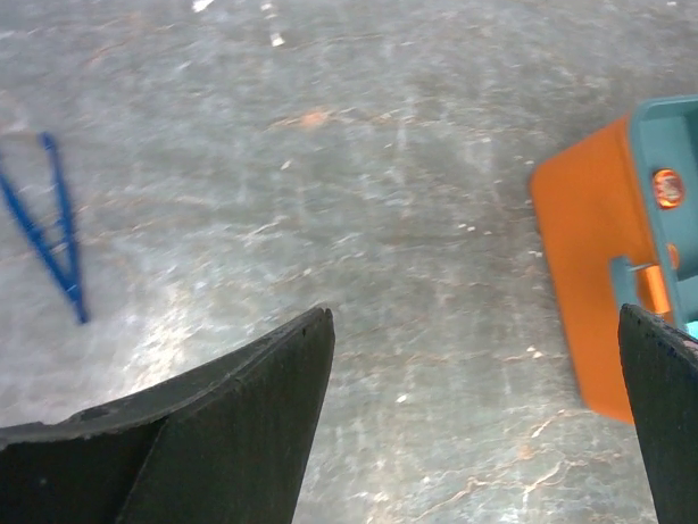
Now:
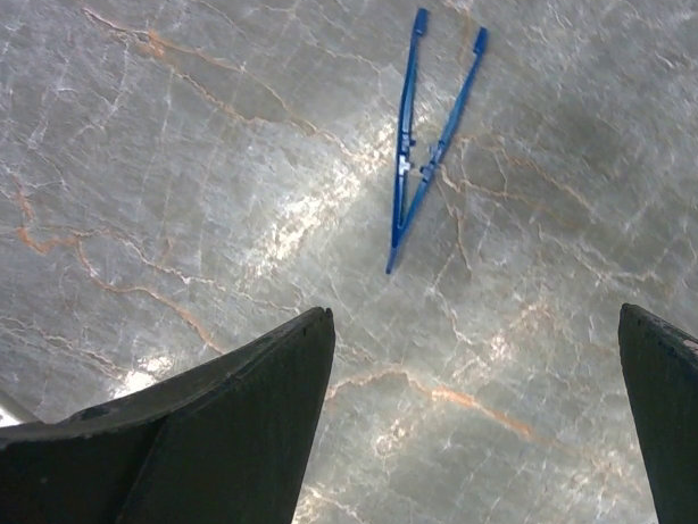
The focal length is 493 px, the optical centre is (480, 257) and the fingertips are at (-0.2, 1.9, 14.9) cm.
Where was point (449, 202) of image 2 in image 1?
[101, 253]
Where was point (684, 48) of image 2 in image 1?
[197, 82]
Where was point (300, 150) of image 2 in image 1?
out of view
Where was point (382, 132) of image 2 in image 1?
[11, 235]
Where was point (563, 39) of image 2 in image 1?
[111, 114]
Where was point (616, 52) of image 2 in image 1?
[155, 105]
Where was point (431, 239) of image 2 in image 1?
[105, 284]
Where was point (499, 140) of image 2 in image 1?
[111, 194]
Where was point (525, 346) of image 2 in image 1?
[230, 312]
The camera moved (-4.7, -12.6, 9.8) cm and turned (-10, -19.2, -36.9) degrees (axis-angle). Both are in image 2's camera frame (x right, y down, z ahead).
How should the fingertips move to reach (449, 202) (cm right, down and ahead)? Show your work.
Same point in image 1: (101, 253)
Lens distortion: small
Corrected for the turn = (101, 253) rotated by (10, 19.2, 36.9) degrees = (387, 23)
Parallax in y = 23 − 202 = -179 px
Pixels from centre = 23 − 257 = -234 px
Depth = (focal length × move down − pixels from centre × move ahead) / parallax = (493 × (-12.6) − (-234) × 9.8) / (-179) = (-6211.8 − (-2293.2)) / (-179) = -3918.6 / (-179) = 21.9 cm
Right of the camera = (x − centre x) × depth / focal length = (449 − 480) × 21.9 / 493 = -1.4 cm
Down from the camera = (y − centre y) × depth / focal length = (202 − 257) × 21.9 / 493 = -2.4 cm
Offset = (right, down, depth) − fingertips = (-1.4, -2.4, 21.9) − (-0.2, 1.9, 14.9) = (-1.2, -4.3, 7.0) cm
If I closed now, would that point be between the fingertips? no
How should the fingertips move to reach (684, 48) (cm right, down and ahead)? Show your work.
Same point in image 1: (197, 82)
Lens distortion: small
Corrected for the turn = (197, 82) rotated by (10, 19.2, 36.9) degrees = (544, -88)
Parallax in x = 544 − 684 = -140 px
Pixels from centre = 544 − 480 = 64 px
Depth = (focal length × move right − pixels from centre × move ahead) / parallax = (493 × (-4.7) − 64 × 9.8) / (-140) = (-2317.1 − 627.2) / (-140) = -2944.3 / (-140) = 21.0 cm
Right of the camera = (x − centre x) × depth / focal length = (684 − 480) × 21.0 / 493 = 8.7 cm
Down from the camera = (y − centre y) × depth / focal length = (48 − 257) × 21.0 / 493 = -8.9 cm
Offset = (right, down, depth) − fingertips = (8.7, -8.9, 21.0) − (-0.2, 1.9, 14.9) = (8.9, -10.8, 6.1) cm
If I closed now, would that point be between the fingertips? no
